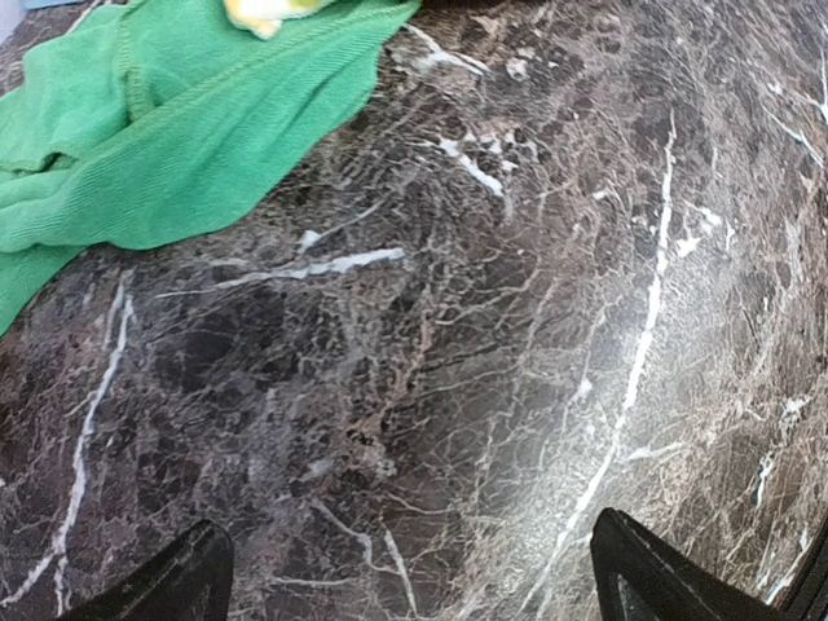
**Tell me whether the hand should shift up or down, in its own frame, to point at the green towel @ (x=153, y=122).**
up

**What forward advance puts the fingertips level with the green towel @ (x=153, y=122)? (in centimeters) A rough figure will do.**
about 10 centimeters

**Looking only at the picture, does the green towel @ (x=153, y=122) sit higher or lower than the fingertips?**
higher

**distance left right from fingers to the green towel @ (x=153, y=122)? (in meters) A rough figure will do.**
left 0.10 meters

